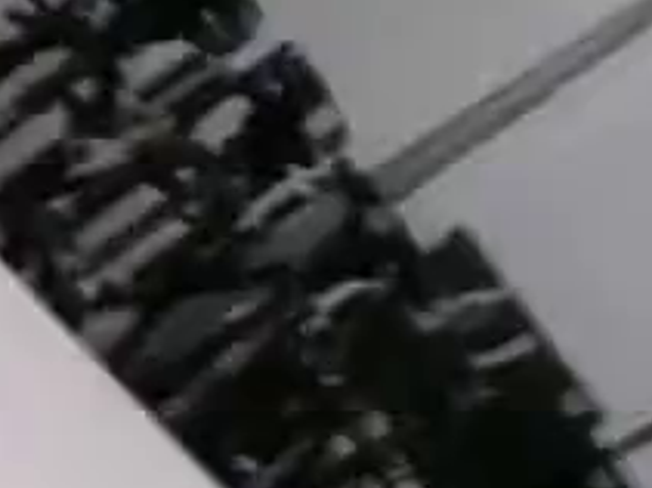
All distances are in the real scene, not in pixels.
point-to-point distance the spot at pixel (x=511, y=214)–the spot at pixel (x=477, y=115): 28 cm
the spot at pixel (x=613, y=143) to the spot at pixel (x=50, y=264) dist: 139 cm
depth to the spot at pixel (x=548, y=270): 245 cm
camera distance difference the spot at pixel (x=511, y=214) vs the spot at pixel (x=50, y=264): 101 cm
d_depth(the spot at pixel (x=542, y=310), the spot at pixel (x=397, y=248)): 98 cm
